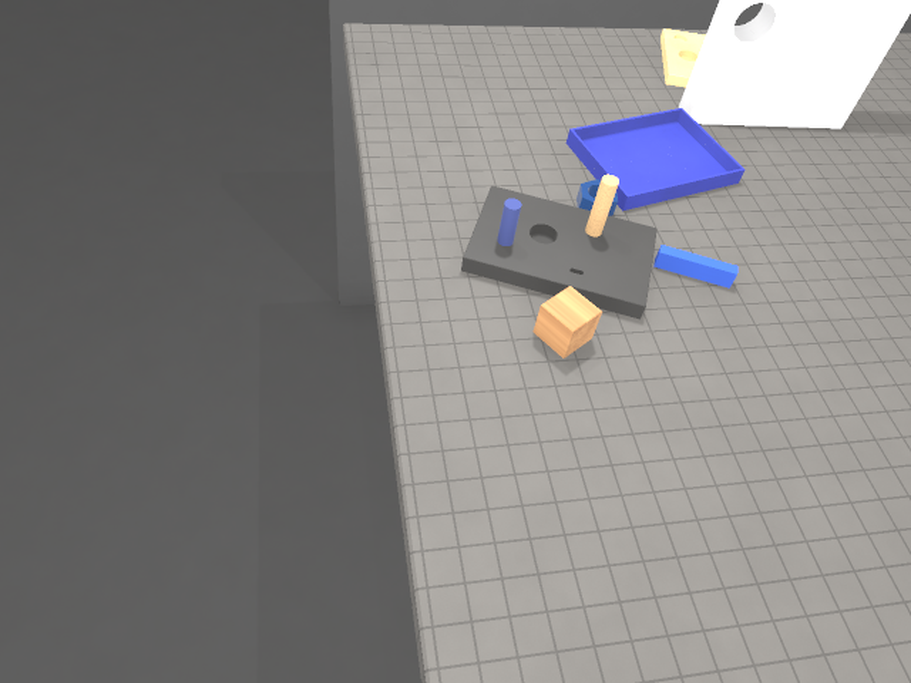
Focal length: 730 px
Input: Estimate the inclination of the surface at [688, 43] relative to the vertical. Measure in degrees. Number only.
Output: 86
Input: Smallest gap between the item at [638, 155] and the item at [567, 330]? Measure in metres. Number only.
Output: 0.15
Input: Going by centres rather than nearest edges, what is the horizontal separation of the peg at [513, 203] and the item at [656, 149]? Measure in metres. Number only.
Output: 0.21
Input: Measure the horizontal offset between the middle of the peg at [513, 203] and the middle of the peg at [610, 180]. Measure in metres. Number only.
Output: 0.08
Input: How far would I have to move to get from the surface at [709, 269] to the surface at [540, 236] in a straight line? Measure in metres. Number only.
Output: 0.14
